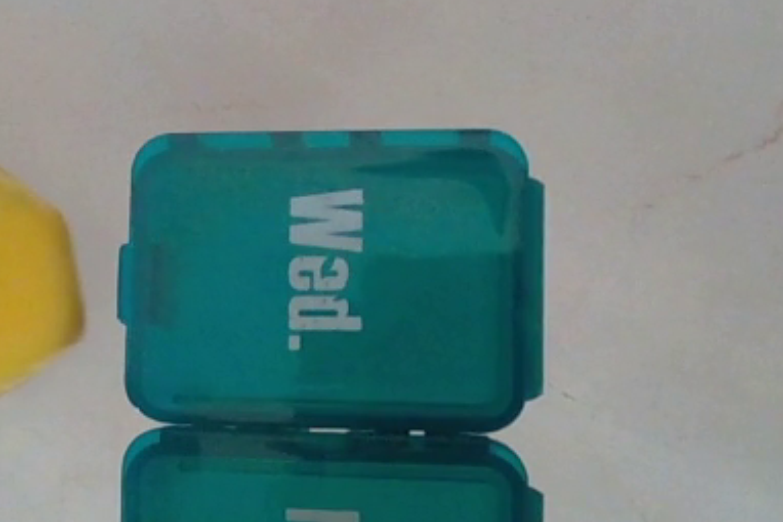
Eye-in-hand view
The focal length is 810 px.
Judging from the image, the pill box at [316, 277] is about 1.6 in long.
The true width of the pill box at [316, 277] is 1.1 in.
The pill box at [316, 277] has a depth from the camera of 3.0 in.
